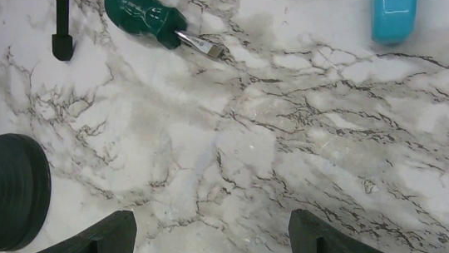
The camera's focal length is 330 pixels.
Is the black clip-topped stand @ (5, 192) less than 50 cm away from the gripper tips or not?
yes
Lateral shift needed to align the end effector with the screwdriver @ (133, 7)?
5.5 cm to the left
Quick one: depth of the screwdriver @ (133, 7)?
22.0 cm
